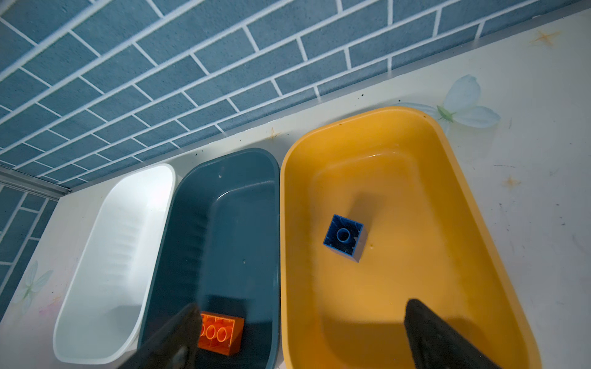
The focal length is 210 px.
Prompt: distance camera point (442, 124)
A rough figure will do.
Response: 263 millimetres

Prompt: Given 400 millimetres, is point (408, 197) nearer the camera than that? Return a boolean.
Response: True

Prompt: Between point (112, 278) and point (456, 281), which is at greater depth?
Response: Point (112, 278)

Prompt: Depth estimate for point (443, 341), please. A rough figure will do.
Response: 69 millimetres

Prompt: Give me the range from the camera to point (296, 30). A rough figure will do.
Response: 291 millimetres

Prompt: Quick one: depth of point (371, 35)? A rough figure will do.
Response: 302 millimetres

